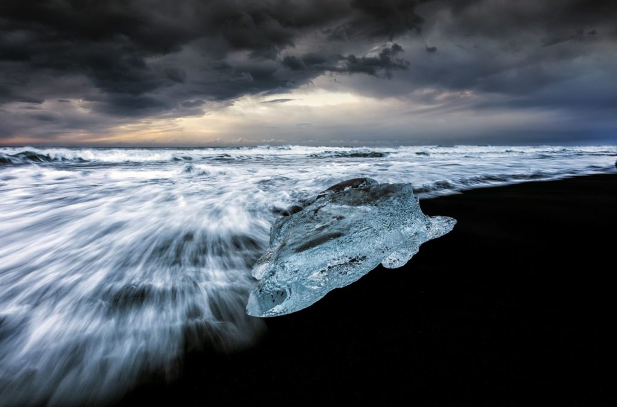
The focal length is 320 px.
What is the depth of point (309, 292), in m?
1.317
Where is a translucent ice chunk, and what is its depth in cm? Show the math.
Pixel: (338, 243)
Edges: (250, 295), (418, 204)
Span in pixels = √((418 - 250)² + (295 - 204)²) = 191 px
True span ≈ 85.0 cm
Depth = focal length · true span / span in pixels = 320 · 85.0 / 191 = 142.4 cm
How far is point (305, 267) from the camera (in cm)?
132.9
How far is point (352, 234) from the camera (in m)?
1.399
